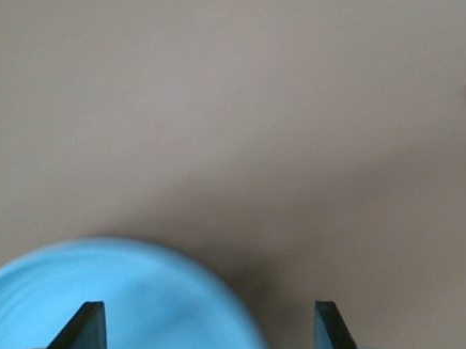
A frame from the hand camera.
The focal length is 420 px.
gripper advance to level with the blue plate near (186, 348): 8.1 cm
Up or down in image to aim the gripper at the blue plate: down
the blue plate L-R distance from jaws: left by 2.0 cm
